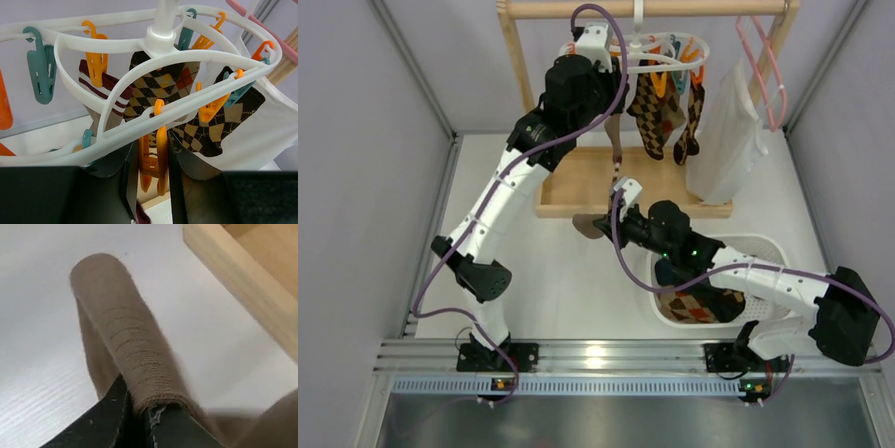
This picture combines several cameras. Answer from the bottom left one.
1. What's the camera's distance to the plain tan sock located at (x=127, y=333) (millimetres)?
Roughly 145 millimetres.
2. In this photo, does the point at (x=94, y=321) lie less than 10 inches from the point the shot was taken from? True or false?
true
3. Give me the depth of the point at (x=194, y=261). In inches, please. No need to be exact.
17 inches from the camera.
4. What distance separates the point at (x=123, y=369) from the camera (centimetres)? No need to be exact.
Maybe 14 centimetres.
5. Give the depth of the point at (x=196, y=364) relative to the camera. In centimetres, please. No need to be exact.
The camera is 39 centimetres from the point at (x=196, y=364).
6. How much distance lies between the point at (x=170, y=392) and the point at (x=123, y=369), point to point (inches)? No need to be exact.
I get 1 inch.
